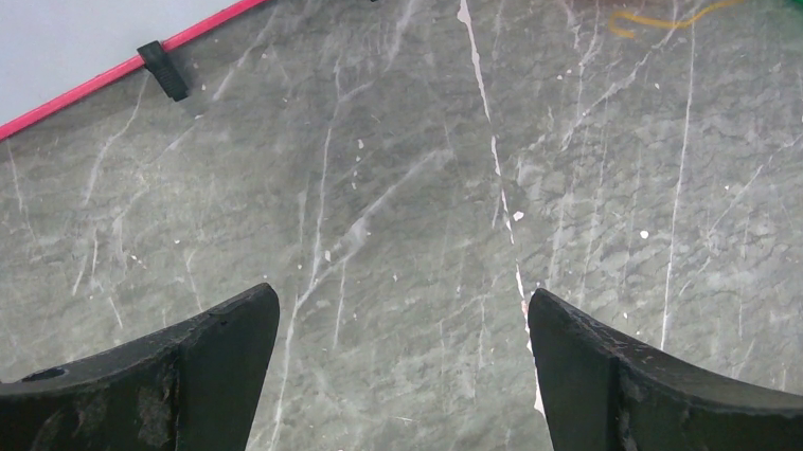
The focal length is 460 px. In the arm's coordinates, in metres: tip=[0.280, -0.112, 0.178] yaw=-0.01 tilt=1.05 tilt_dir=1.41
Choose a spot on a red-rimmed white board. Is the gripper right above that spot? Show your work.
Red-rimmed white board: pixel (60, 32)
Going straight down, the gripper lands at: (351, 298)
Offset right in the picture ≈ -0.169 m
Offset up in the picture ≈ 0.144 m
Picture right, in the arm's axes = (cos(yaw), sin(yaw)) = (cos(-0.01), sin(-0.01)) = (1.000, -0.010)
Picture up, in the arm's axes = (-sin(yaw), cos(yaw)) = (0.010, 1.000)
Move = offset right · picture right + offset up · picture up = -0.169 · (1.000, -0.010) + 0.144 · (0.010, 1.000) = (-0.168, 0.146) m
Goal = tip + move = (0.280, -0.112) + (-0.168, 0.146) = (0.112, 0.034) m
Length of the move = √((-0.168)² + 0.146²) = 0.223 m
Lined up (within 0.02 m)? 0.223 ≥ 0.02, so no
